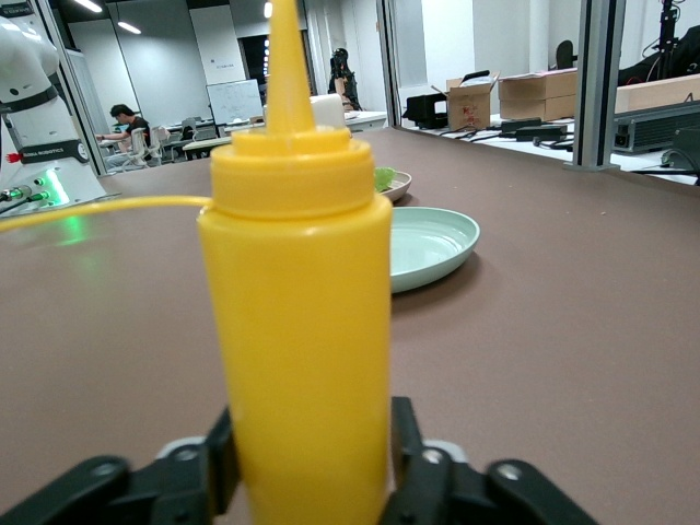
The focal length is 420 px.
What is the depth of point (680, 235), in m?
0.377
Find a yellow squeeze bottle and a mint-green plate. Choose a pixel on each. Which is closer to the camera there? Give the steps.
Yellow squeeze bottle: pixel (295, 226), depth ≈ 8.6 cm
Mint-green plate: pixel (433, 240), depth ≈ 43.3 cm
Comparison: 8.6 < 43.3
Answer: yellow squeeze bottle
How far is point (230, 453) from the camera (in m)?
0.127
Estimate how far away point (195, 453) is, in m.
0.116
